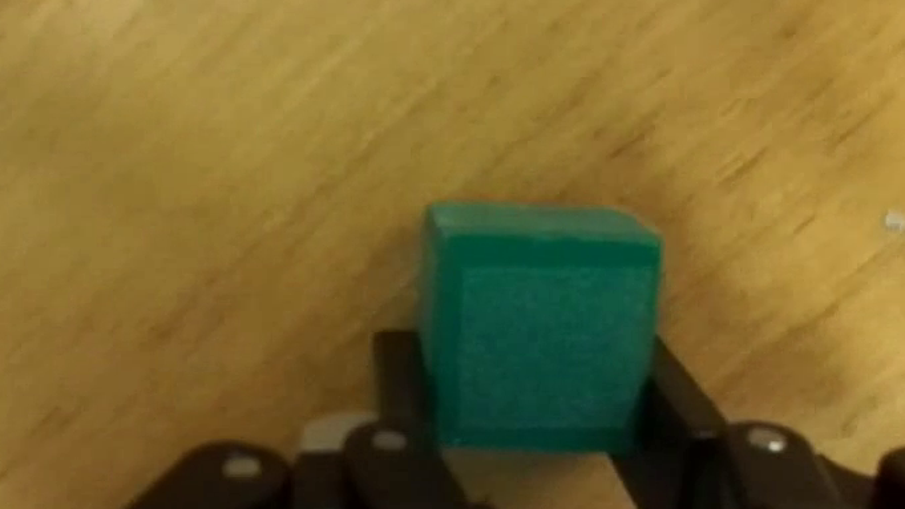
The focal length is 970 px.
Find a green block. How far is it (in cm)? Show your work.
Pixel: (546, 340)
Edges: (420, 322), (655, 335)
Size in pixels = sqrt((655 - 420)**2 + (335 - 322)**2) = 235 px
Real size ~ 3.5 cm
Depth = focal length * real size / size in pixels = 970 * 3.5 / 235 = 14.4 cm
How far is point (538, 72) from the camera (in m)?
0.160
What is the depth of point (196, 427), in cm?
17.3
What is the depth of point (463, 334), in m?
0.145
